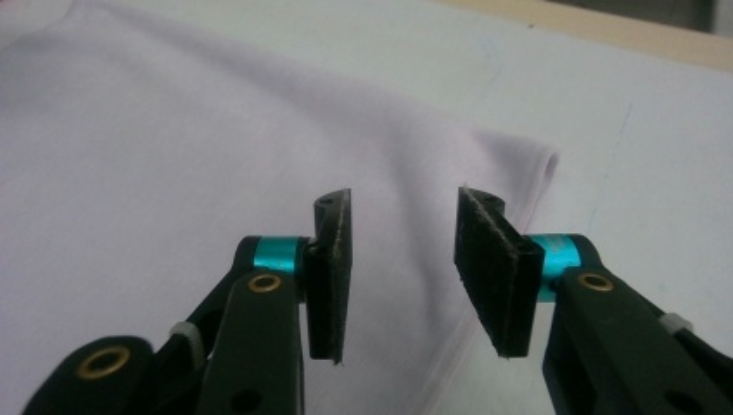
Input: Please tell me the depth of point <369, 255> as seen from the camera. (in cm) Reply in plain English.
Output: About 15.6 cm from the camera.
Input: Work out which of point <343, 134> and point <510, 215> is closer to the camera. Reply in plain English.
Output: Point <510, 215>.
Input: Which one is more distant from the lens: point <52, 389> or point <94, 320>? Reply in plain English.
Output: That would be point <94, 320>.
Input: How far does point <156, 85> lie from the point of view of this shot in cm? Reply in plain English.
Output: Approximately 23.7 cm.
Input: What is the distance between point <156, 85> and point <369, 255>, measured point to point in cm? Reply in plain English.
Output: Roughly 18.4 cm.
Input: Taking depth into account, what's the distance between point <343, 134> and point <94, 320> in cm? Reply in plain English.
Output: Just about 13.7 cm.
Input: Distance of point <363, 325> from camera < 18 cm?
Output: yes
